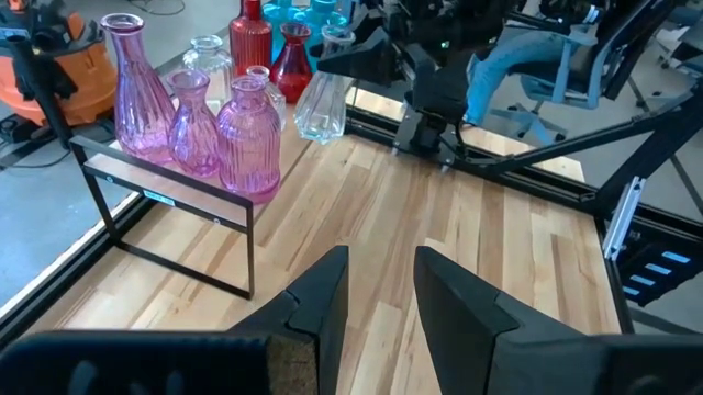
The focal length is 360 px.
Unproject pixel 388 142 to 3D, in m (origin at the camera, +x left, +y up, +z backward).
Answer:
(-0.071, 0.121, -0.740)

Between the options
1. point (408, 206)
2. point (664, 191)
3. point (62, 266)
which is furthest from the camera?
point (664, 191)

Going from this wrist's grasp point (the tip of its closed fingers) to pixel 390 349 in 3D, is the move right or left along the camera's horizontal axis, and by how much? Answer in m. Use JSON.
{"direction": "right", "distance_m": 0.036}

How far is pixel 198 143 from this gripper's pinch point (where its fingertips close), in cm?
31.2

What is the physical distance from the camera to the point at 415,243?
57.8 centimetres

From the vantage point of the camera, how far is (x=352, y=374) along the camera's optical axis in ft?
1.38

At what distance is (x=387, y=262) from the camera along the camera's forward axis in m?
0.54

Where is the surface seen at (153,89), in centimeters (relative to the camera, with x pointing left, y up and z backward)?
(20.4, 11.3, -35.8)

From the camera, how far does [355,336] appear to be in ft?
1.49

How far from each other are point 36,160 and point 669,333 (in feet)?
9.60

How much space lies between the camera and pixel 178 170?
0.39m

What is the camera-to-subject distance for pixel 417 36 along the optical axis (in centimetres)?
37.1

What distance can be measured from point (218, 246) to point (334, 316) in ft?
1.58

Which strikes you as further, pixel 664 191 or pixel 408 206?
pixel 664 191

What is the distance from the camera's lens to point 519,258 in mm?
594

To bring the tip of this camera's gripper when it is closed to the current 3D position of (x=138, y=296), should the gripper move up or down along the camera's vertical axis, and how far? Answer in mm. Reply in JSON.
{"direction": "down", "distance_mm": 101}

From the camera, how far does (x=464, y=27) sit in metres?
0.38

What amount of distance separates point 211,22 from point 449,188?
3106 mm

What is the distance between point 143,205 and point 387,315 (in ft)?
1.26

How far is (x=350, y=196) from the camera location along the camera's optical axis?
62.4 cm

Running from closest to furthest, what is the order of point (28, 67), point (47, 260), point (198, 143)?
point (198, 143)
point (47, 260)
point (28, 67)

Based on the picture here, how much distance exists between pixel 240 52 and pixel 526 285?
55.3 cm

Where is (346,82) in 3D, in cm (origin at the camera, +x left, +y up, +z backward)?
(0.9, 13.7, -41.5)

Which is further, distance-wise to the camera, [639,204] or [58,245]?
[58,245]

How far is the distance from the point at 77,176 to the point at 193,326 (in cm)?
160.3

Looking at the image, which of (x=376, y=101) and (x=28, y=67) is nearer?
(x=376, y=101)

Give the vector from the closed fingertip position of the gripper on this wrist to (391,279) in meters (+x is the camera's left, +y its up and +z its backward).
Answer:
(-0.045, -0.097, -0.414)
